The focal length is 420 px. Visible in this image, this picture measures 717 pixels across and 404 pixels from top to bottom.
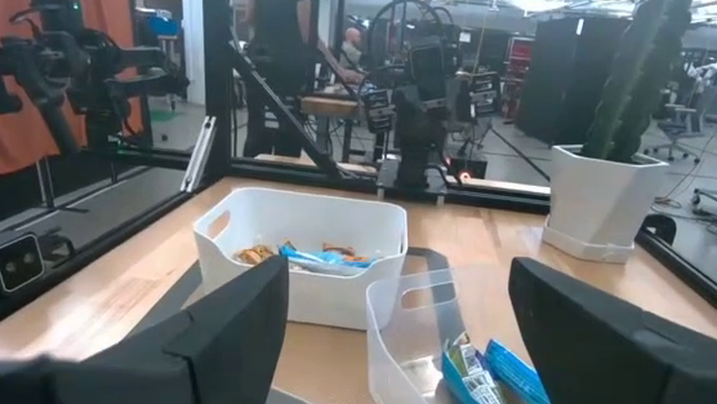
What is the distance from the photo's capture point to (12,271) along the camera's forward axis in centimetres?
37.8

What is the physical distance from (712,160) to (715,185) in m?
0.381

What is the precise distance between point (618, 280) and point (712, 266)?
9.170ft

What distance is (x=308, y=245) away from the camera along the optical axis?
0.506m

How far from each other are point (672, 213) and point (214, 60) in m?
4.039

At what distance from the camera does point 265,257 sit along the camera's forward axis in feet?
1.502

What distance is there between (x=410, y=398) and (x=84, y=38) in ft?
2.509

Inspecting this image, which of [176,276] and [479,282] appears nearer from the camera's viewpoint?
[176,276]

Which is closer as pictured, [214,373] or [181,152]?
[214,373]

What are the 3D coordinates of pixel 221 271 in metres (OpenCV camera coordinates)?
(-0.124, 0.063, 0.382)

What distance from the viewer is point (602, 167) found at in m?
0.537

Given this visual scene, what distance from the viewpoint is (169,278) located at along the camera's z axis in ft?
1.467

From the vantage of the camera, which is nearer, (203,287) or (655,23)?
(203,287)

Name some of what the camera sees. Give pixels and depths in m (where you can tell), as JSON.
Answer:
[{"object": "clear tray", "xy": [399, 346]}, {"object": "white tray", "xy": [341, 298], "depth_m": 0.378}]

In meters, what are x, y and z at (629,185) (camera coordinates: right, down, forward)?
(0.348, -0.022, 0.530)

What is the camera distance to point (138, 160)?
2.691ft

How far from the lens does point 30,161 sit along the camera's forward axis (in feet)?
7.679

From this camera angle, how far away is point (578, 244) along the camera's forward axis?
577mm
